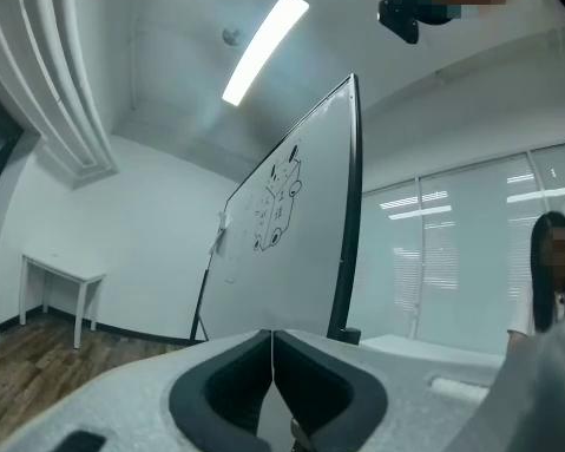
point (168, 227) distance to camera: 210.7 cm
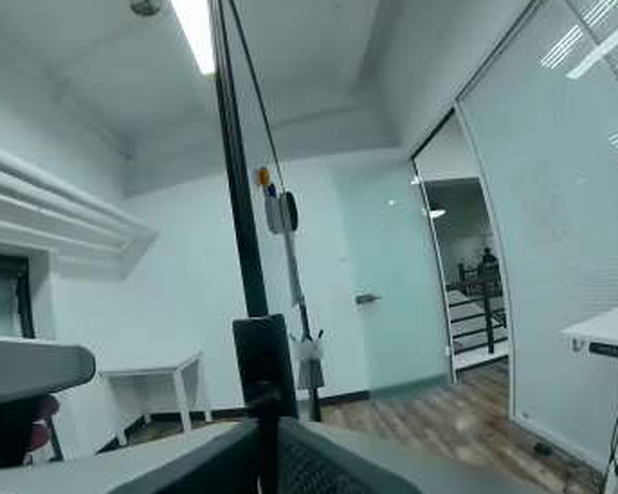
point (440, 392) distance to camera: 237.9 cm
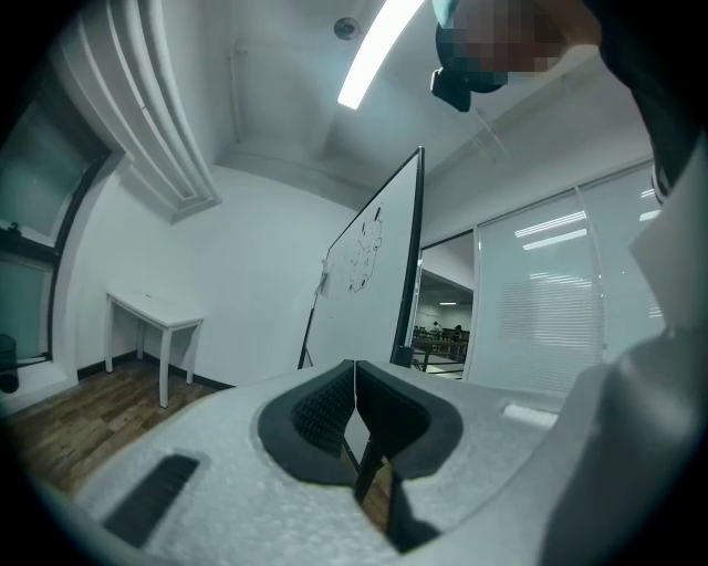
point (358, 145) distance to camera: 202.2 cm
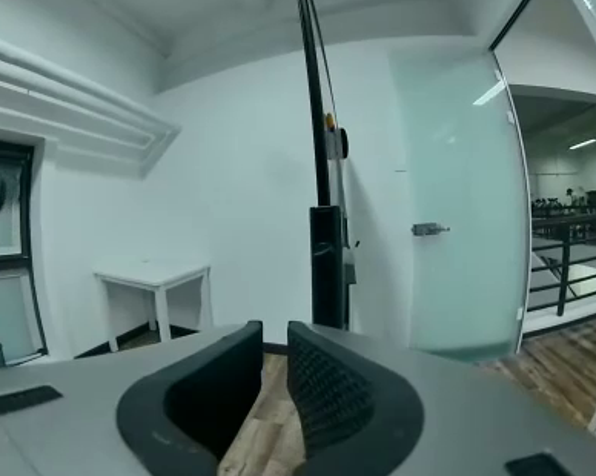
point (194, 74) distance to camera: 187.7 cm
